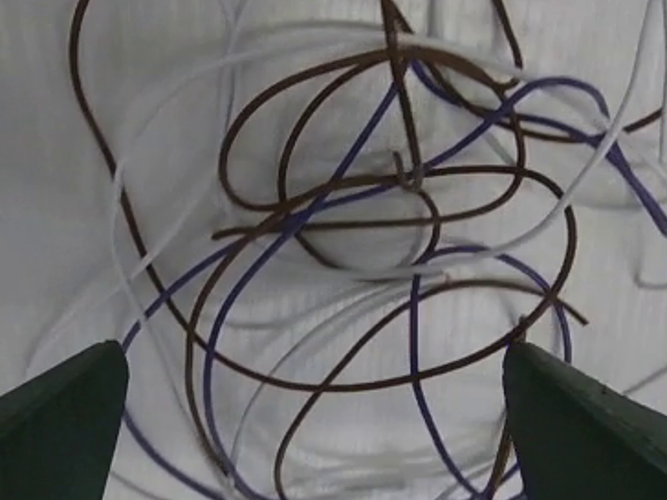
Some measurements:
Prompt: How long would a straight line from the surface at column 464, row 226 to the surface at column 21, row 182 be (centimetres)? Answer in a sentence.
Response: The vector from the surface at column 464, row 226 to the surface at column 21, row 182 has a length of 10.8cm.

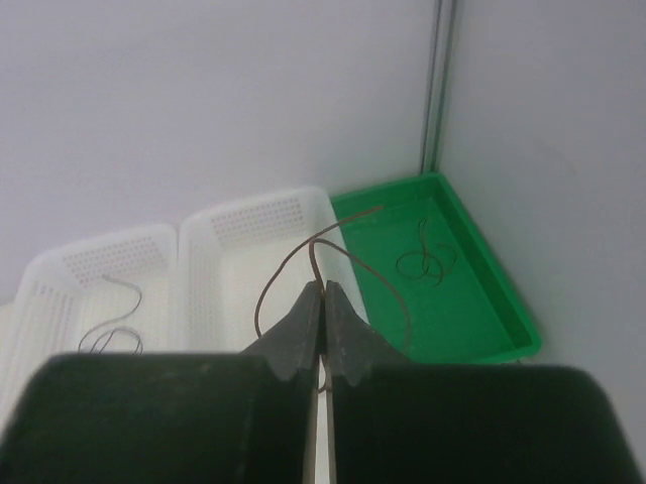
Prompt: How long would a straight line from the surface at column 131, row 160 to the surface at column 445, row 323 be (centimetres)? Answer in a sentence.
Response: The vector from the surface at column 131, row 160 to the surface at column 445, row 323 has a length of 57.0cm.

